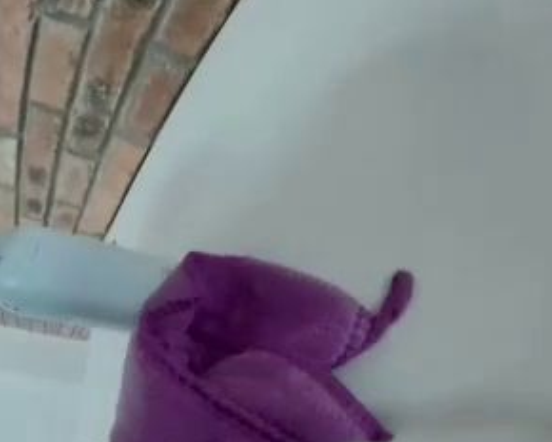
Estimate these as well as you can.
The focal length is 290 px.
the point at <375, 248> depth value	11 centimeters
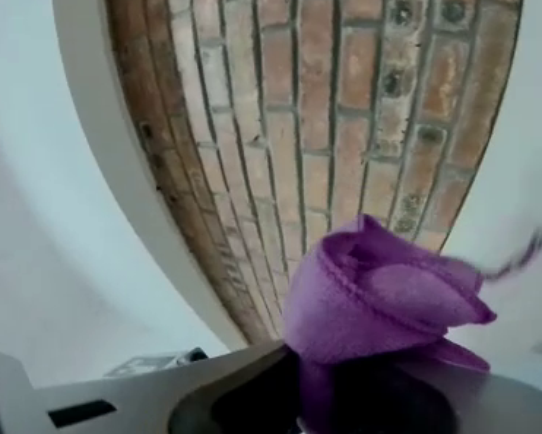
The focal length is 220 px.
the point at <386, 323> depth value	6 centimeters
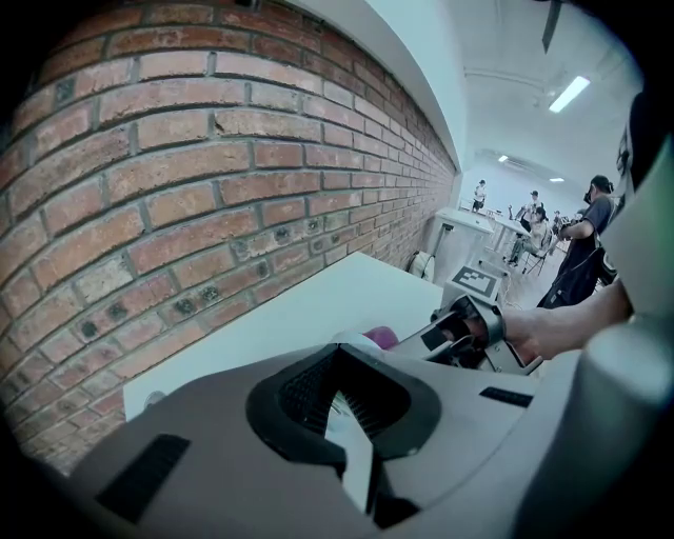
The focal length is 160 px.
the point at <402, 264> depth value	133 centimeters
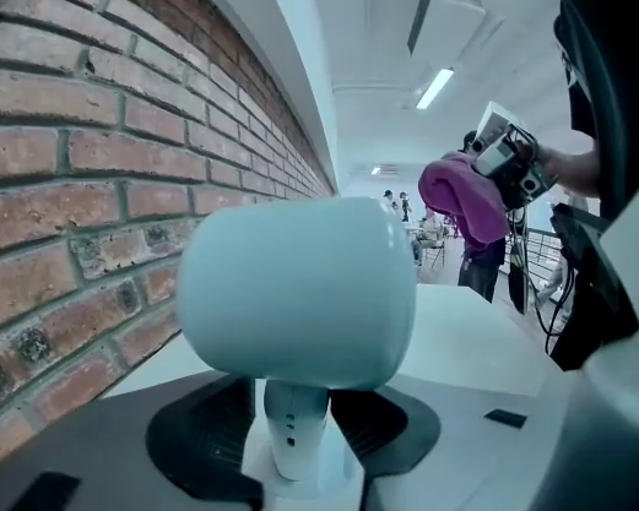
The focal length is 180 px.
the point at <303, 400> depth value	6 centimeters
